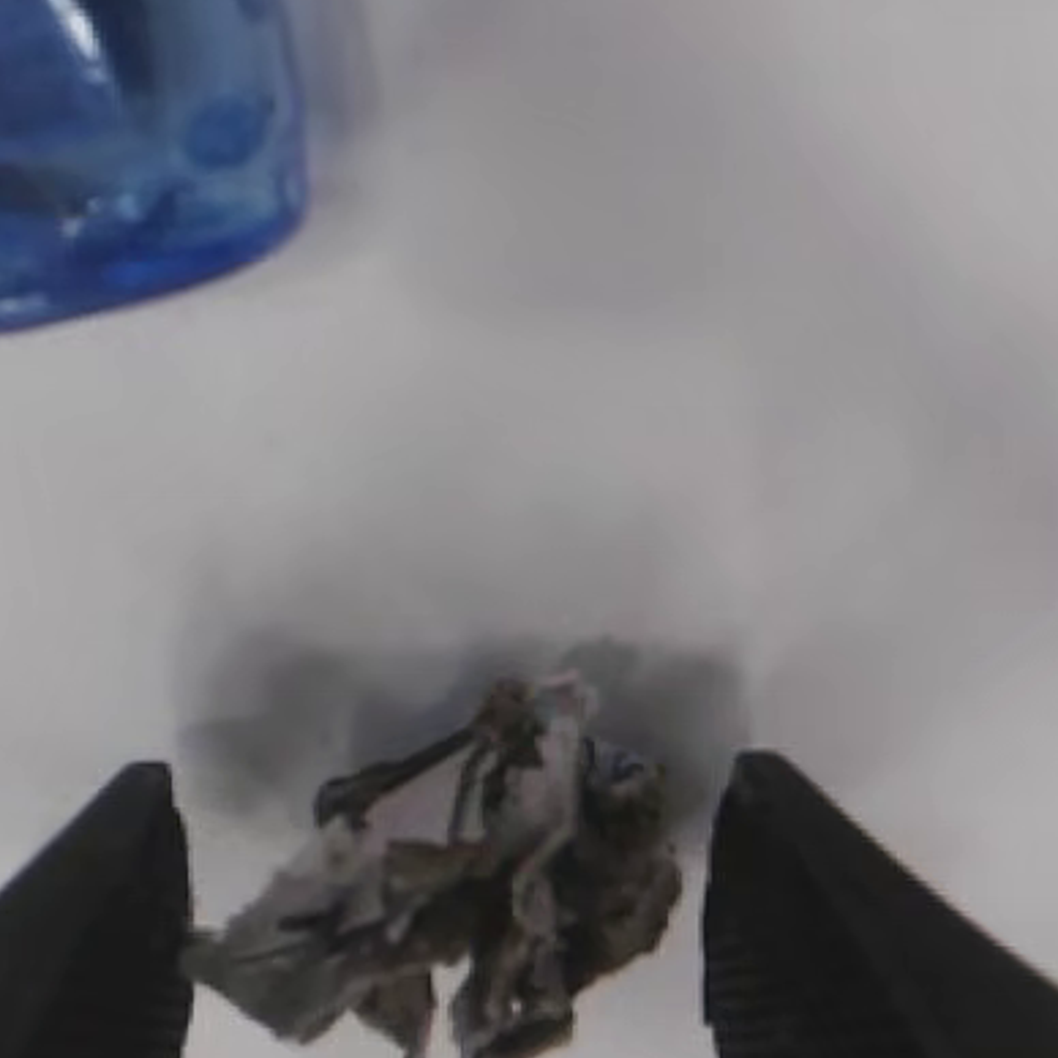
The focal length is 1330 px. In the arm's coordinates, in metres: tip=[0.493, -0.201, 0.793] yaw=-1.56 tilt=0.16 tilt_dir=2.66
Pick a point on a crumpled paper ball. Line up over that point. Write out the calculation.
Crumpled paper ball: pixel (448, 923)
Where the gripper would land: (441, 797)
Offset right in the image: about 0.001 m
Offset up in the image: about 0.000 m
Image right, in the arm's axes = (cos(yaw), sin(yaw)) = (cos(-1.56), sin(-1.56)) = (0.011, -1.000)
Image up, in the arm's axes = (-sin(yaw), cos(yaw)) = (1.000, 0.011)
Move = offset right * image right + offset up * image up = 0.001 * (0.011, -1.000) + 0.000 * (1.000, 0.011) = (0.000, -0.001) m
Target = tip + move = (0.493, -0.201) + (0.000, -0.001) = (0.493, -0.202) m
Distance to move = sqrt(0.000^2 + (-0.001)^2) = 0.001 m
Lined up already (within 0.02 m)? 0.001 < 0.02, so yes
